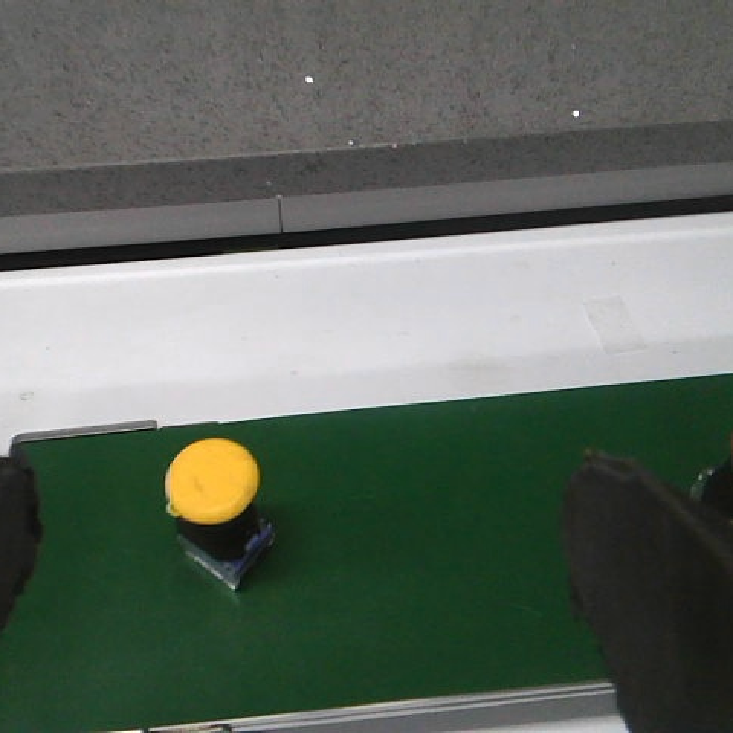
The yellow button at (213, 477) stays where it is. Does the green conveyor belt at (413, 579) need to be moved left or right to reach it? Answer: left
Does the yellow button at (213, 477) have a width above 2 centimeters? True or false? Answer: true
